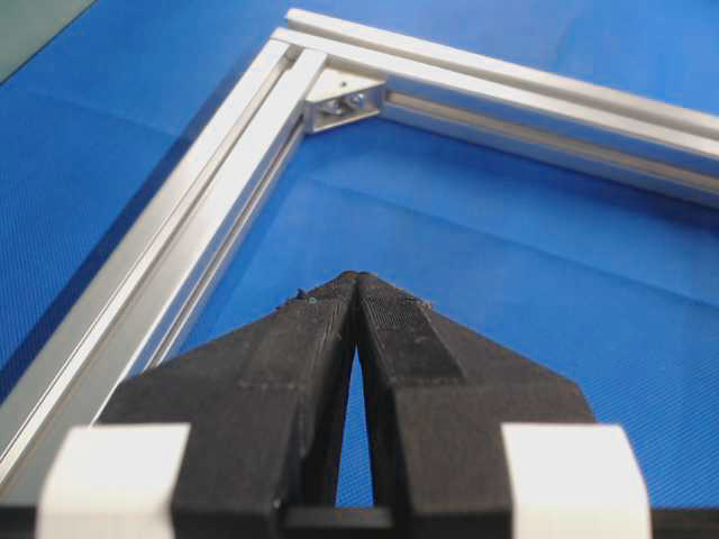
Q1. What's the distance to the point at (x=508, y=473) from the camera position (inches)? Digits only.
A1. 2.5

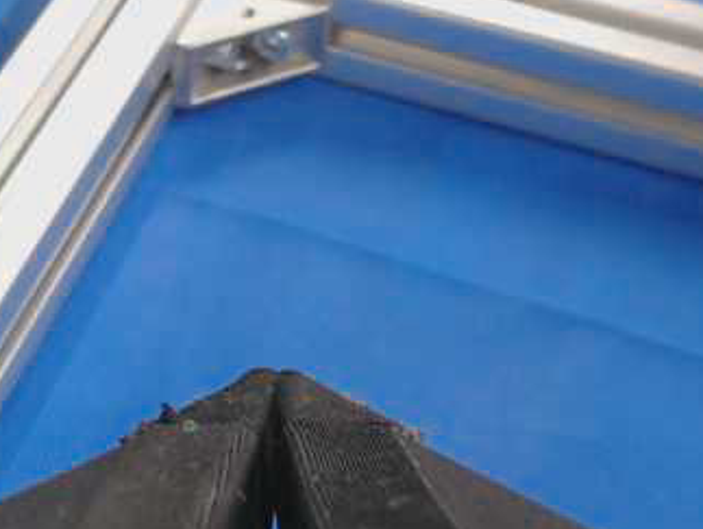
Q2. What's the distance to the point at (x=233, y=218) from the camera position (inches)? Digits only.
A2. 12.6

